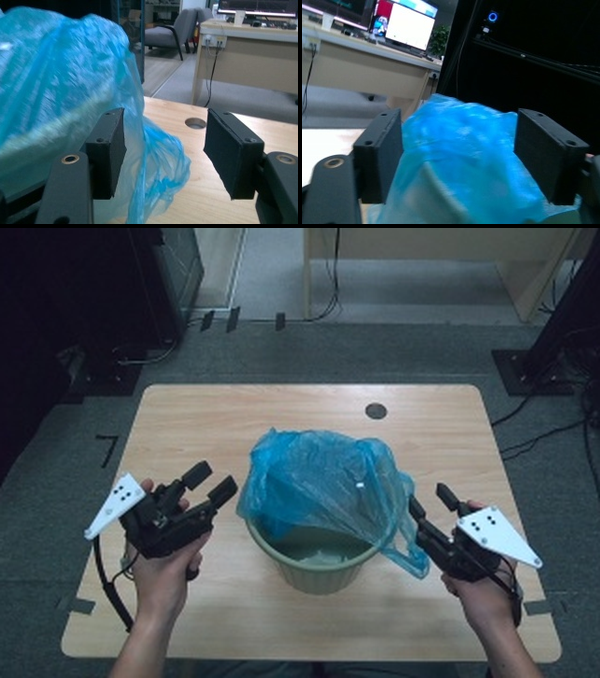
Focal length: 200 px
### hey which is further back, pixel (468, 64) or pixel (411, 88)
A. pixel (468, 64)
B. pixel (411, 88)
B

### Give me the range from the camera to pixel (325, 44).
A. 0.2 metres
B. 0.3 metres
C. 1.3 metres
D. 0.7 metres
C

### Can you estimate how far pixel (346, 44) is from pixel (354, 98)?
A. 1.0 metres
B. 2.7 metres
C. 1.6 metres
A

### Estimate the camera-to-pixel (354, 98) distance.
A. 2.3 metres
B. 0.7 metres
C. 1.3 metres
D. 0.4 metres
A

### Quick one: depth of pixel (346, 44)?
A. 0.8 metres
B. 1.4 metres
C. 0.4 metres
B

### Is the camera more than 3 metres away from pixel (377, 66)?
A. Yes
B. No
B

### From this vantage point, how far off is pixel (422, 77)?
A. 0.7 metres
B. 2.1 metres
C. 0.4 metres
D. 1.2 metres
B

